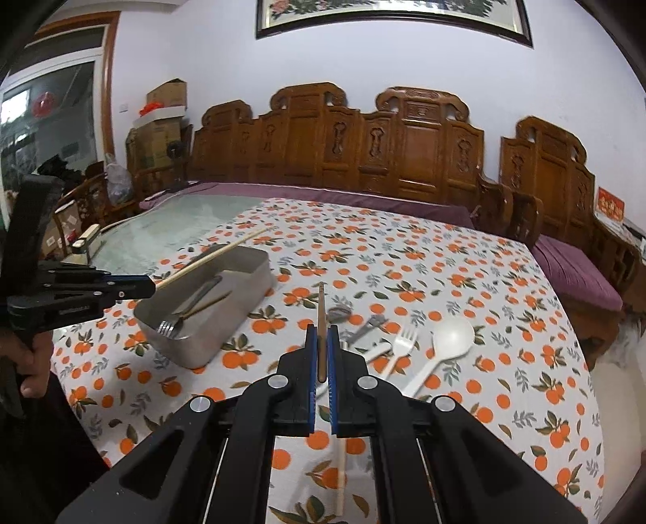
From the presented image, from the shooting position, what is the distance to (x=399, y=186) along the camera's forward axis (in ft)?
4.018

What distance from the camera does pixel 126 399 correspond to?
197 mm

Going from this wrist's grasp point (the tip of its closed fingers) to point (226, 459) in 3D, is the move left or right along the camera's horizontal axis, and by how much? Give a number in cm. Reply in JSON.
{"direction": "left", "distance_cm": 2.3}

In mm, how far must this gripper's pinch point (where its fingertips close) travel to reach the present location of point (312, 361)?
38

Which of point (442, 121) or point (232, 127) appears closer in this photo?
point (442, 121)

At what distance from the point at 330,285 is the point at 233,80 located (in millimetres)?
1900

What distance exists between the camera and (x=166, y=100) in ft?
4.722

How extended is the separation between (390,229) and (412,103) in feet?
3.215

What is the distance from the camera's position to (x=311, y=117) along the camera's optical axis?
1300mm

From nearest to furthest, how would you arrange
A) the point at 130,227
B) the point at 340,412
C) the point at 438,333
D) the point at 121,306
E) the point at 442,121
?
the point at 340,412, the point at 438,333, the point at 121,306, the point at 130,227, the point at 442,121

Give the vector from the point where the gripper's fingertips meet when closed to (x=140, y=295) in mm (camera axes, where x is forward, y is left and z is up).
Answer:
(52, 165, 15)

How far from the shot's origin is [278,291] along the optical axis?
1.262 feet

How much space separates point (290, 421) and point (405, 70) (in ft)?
5.116

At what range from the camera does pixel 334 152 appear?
1.317 m

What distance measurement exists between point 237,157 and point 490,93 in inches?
66.68

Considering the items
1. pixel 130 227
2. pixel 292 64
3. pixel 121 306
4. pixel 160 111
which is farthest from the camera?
pixel 160 111

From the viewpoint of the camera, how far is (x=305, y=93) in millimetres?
1248

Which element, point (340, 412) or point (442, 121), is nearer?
point (340, 412)

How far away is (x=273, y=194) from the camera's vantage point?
1.271 meters

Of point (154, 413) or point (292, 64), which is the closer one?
point (154, 413)

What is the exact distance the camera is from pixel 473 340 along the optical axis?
259 millimetres

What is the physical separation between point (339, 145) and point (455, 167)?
2.160ft

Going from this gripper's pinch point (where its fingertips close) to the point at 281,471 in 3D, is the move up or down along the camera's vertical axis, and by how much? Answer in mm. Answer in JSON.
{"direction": "down", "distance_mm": 137}

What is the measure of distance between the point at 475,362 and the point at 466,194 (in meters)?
1.128

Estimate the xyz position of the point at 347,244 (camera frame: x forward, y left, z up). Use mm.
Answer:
(522, -54, 58)

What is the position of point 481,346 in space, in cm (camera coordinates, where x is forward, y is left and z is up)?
(27.6, -21.7, -10.0)

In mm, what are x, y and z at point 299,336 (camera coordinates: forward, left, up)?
(305, 28, -81)
